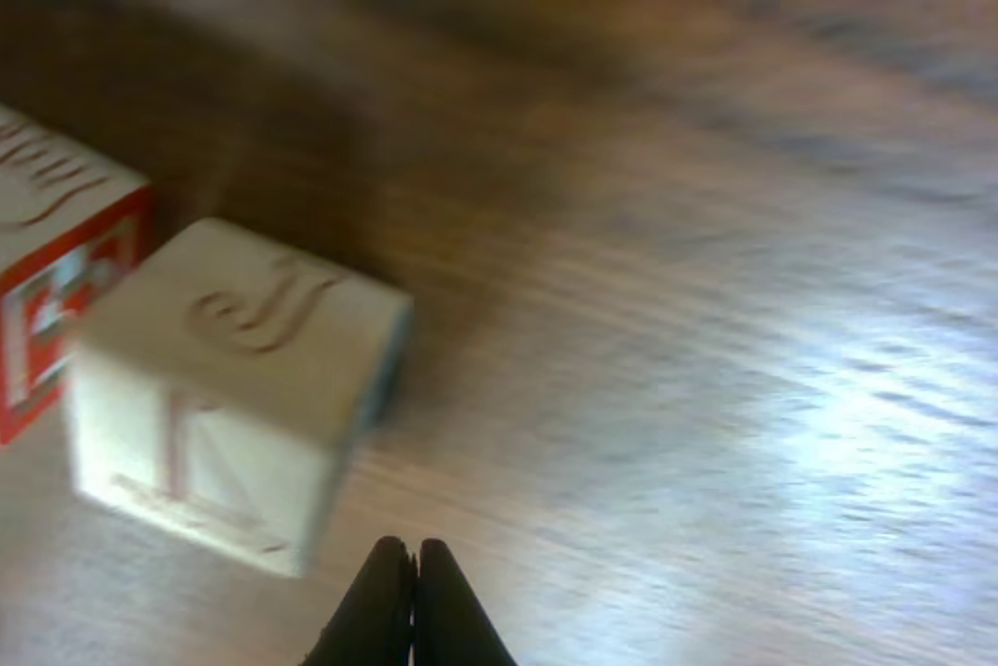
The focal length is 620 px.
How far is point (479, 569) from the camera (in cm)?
11.6
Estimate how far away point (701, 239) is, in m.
0.07
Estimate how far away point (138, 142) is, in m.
0.08
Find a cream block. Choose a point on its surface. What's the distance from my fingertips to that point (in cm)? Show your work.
Where the fingertips would meet: at (407, 568), depth ≈ 9.5 cm
Cream block: at (233, 353), depth ≈ 6.6 cm
Forward = object depth - fingertip depth = 6.6 - 9.5 = -2.9 cm
Right of the fingertips ≈ -1.9 cm
Down from the fingertips ≈ -3.3 cm
Straight-line distance = sqrt(forward^2 + right^2 + down^2) = sqrt((-2.9)^2 + (-1.9)^2 + (-3.3)^2) = 4.8 cm
